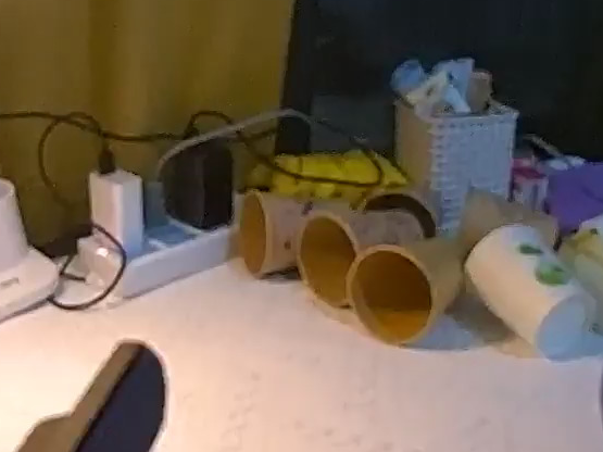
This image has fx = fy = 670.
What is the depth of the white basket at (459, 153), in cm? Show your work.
Actual span ≈ 10.8 cm
Opposite edges: (401, 165), (511, 166)
Span in the image = sqrt((511 - 401)^2 + (166 - 165)^2) = 110 px
Depth = focal length * actual span / span in the image = 670 * 10.8 / 110 = 65.8 cm
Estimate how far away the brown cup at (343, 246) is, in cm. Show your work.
Actual span ≈ 8.3 cm
Opposite edges: (304, 281), (383, 211)
Span in the image = sqrt((383 - 304)^2 + (281 - 211)^2) = 106 px
Depth = focal length * actual span / span in the image = 670 * 8.3 / 106 = 52.5 cm
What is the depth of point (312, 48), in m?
0.669
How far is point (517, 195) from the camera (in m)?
0.661
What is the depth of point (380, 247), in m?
0.450
